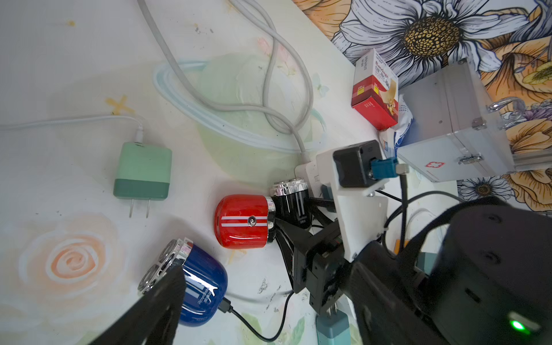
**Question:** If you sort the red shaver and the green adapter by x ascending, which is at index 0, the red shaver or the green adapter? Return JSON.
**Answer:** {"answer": "the green adapter"}

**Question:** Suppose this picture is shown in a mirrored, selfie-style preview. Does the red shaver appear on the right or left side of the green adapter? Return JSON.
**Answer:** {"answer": "left"}

